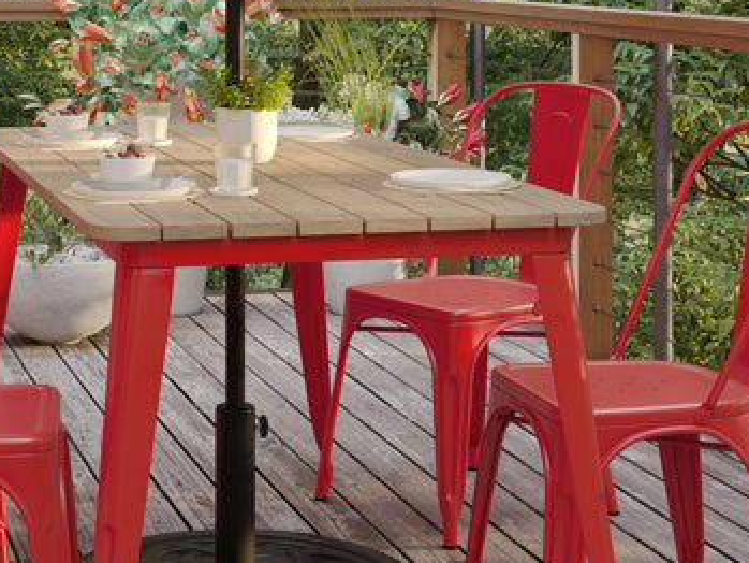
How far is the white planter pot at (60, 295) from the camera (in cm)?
542.6
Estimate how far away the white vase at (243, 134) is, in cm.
313.1
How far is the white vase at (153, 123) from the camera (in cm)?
377.3
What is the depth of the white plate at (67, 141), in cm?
379.7
